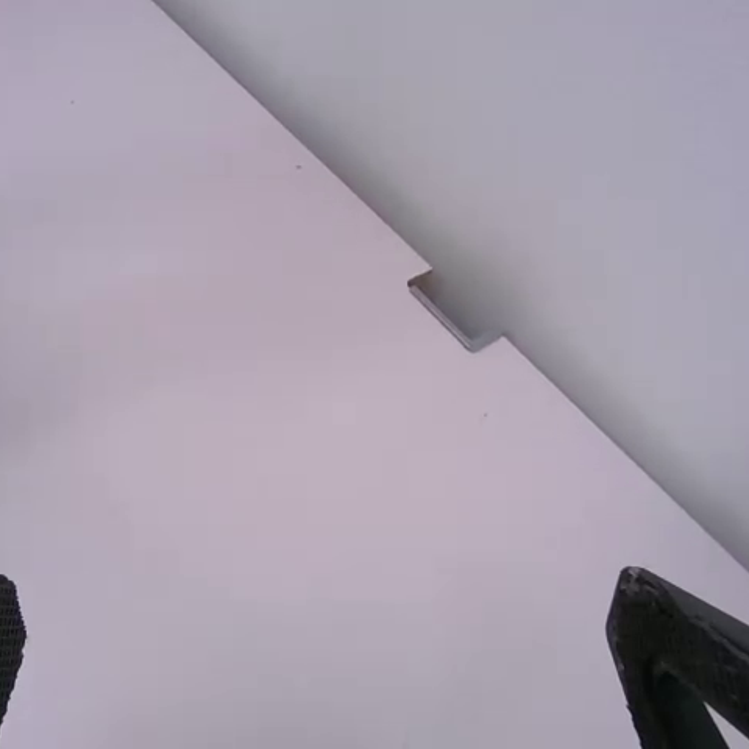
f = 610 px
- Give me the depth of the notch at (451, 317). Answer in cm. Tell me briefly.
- Estimated at 41.5 centimeters.
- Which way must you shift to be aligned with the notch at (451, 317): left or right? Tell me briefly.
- Pretty sure it's right.
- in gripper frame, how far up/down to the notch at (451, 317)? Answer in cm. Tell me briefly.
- The gripper should go 7.0 centimeters down.
